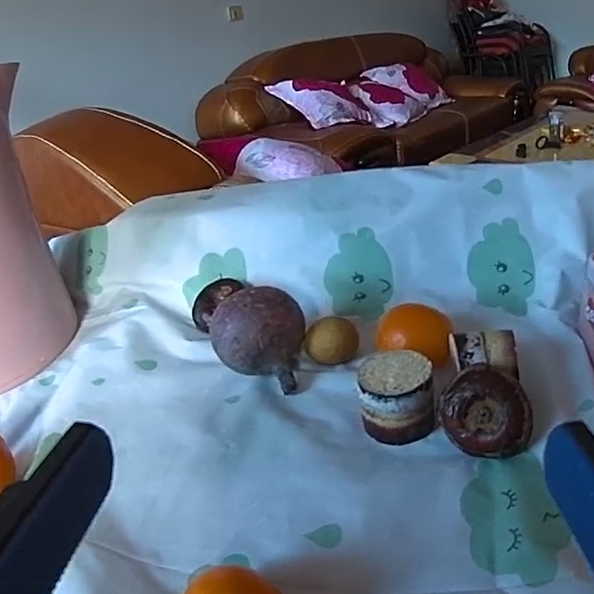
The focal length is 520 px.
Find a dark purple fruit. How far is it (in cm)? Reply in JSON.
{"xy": [257, 331], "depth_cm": 26.0}
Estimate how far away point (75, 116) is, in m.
1.240
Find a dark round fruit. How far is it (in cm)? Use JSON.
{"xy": [484, 414], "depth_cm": 20.5}
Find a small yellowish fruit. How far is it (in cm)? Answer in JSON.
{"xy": [331, 339], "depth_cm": 27.5}
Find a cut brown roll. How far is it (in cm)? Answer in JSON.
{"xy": [397, 396], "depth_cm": 21.4}
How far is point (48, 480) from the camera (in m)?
0.077
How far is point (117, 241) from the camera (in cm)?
37.6
